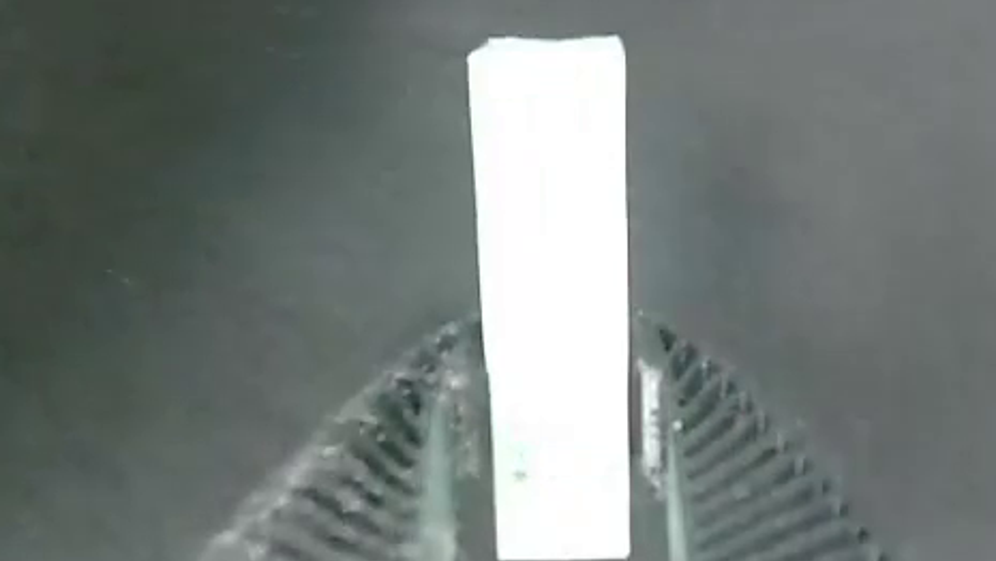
(1) How much does the white rectangular block at (x=549, y=140) measure along its longest side?
(A) 69 mm
(B) 144 mm
Solution: A
(2) Is the white rectangular block at (x=549, y=140)'s width under 30 mm?
(A) No
(B) Yes
Solution: B
(3) Say the depth of the white rectangular block at (x=549, y=140).
(A) 193 mm
(B) 120 mm
Solution: B
